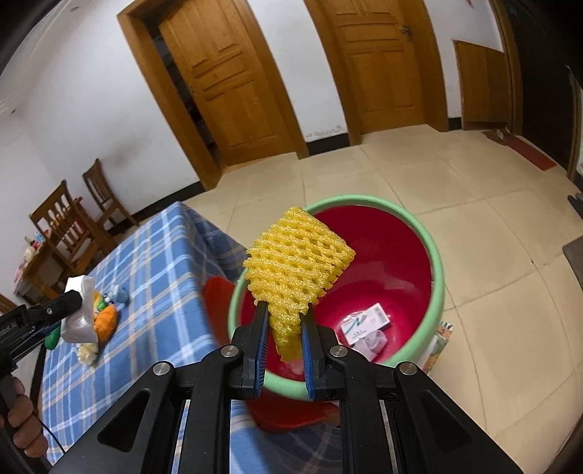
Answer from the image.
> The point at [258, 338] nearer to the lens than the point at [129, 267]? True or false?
true
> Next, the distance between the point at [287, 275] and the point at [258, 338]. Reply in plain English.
The point at [258, 338] lies at a distance from the point at [287, 275] of about 0.04 m.
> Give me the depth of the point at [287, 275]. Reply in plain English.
The camera sees the point at [287, 275] at a depth of 0.12 m.
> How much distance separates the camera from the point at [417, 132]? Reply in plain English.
The distance between the lens and the point at [417, 132] is 1.52 m.
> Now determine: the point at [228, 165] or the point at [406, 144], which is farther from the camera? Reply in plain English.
Of the point at [228, 165] and the point at [406, 144], the camera is farther from the point at [228, 165].
